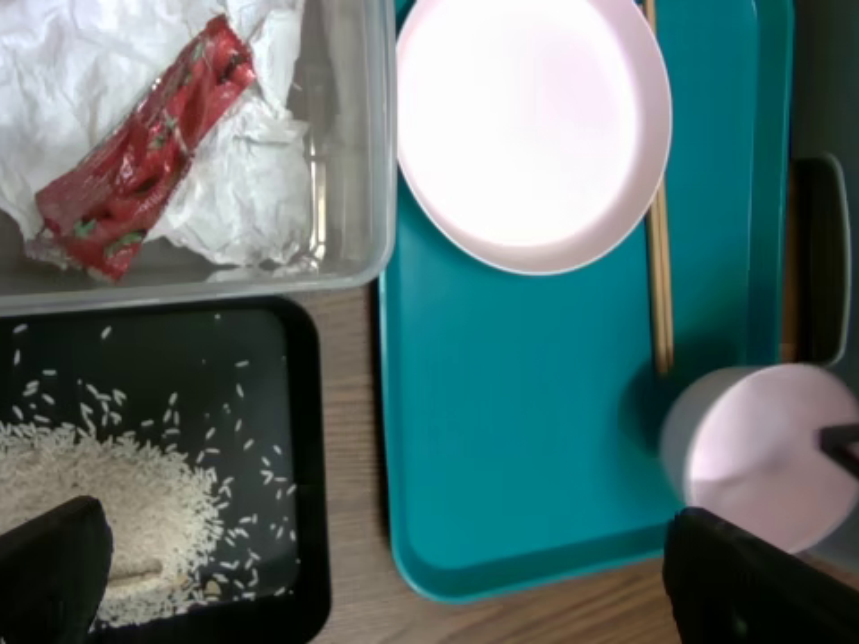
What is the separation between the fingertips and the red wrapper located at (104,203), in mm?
204 mm

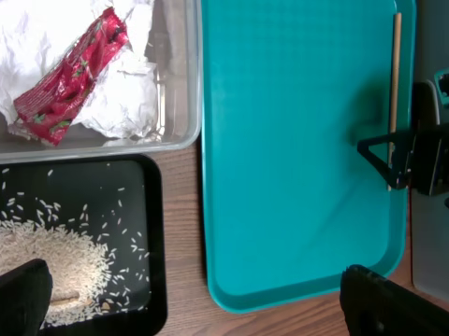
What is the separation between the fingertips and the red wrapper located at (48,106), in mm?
202 mm

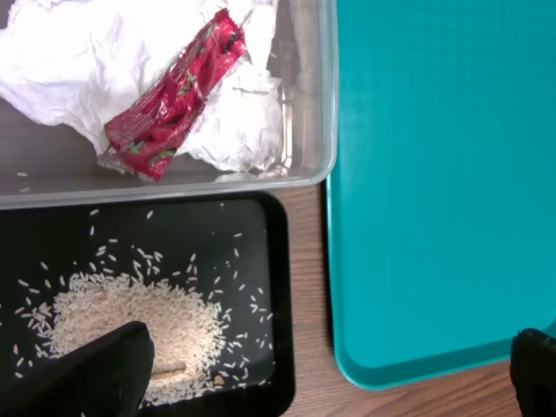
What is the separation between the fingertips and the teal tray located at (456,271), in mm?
324 mm

